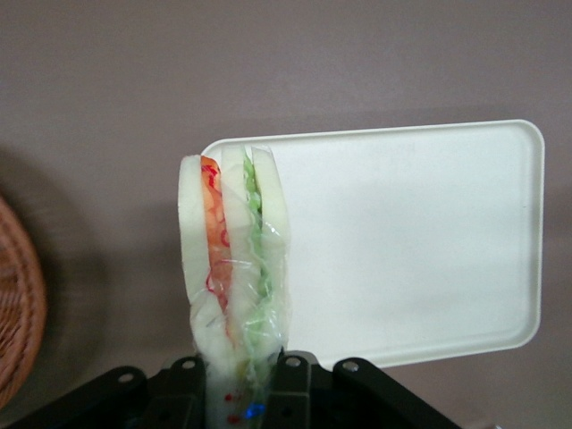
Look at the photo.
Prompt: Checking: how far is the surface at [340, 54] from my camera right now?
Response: 36 cm

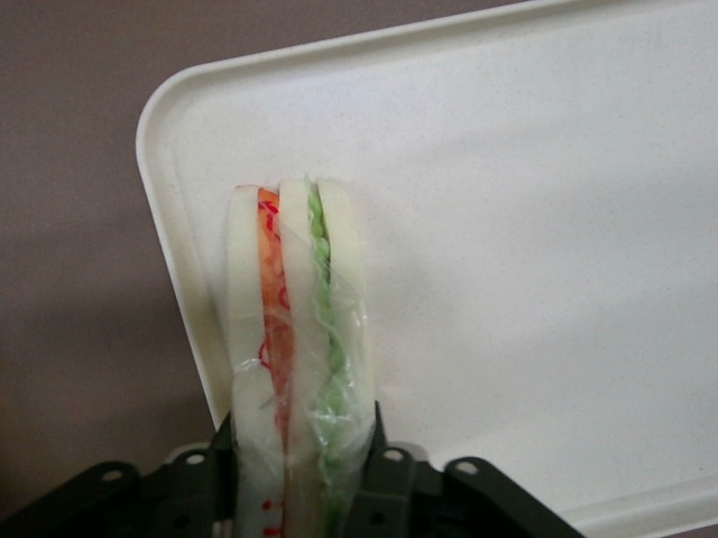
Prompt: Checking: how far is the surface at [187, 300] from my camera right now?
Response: 19 cm

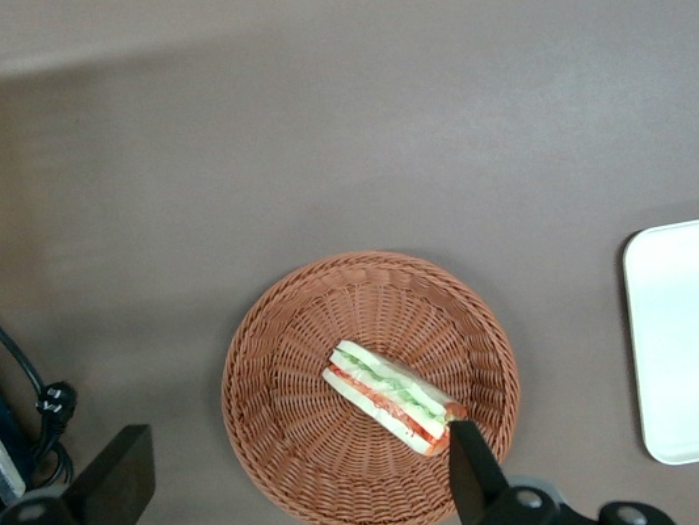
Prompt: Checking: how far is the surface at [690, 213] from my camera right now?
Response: 52 cm

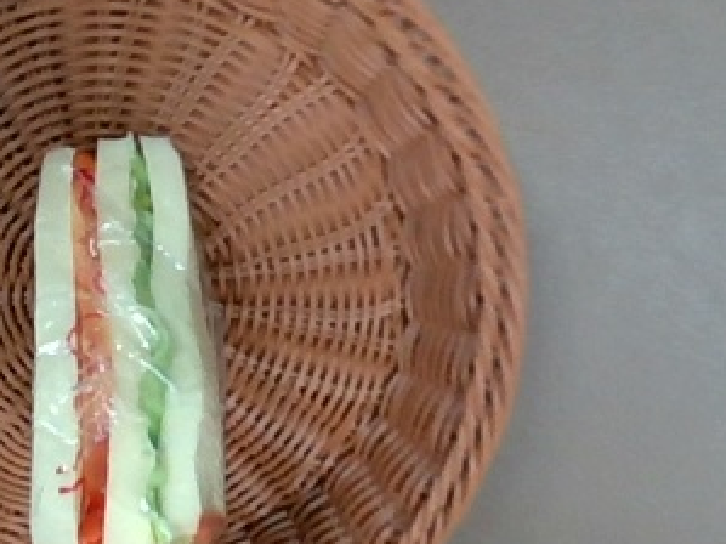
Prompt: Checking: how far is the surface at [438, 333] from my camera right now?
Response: 33 cm

